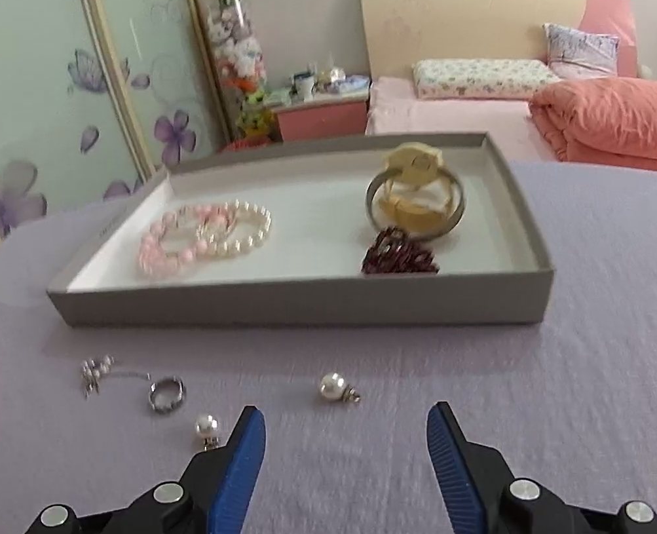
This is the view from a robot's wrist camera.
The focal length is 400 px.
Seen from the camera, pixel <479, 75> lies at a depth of 153.6 centimeters.
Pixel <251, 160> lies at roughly 38.8 centimeters from the camera.
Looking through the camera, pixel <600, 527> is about 5.8 centimeters away.
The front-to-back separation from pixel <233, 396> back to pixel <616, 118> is 61.3 centimeters.
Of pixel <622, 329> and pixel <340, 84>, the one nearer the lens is pixel <622, 329>.
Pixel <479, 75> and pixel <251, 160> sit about 154.3 centimeters from each other.
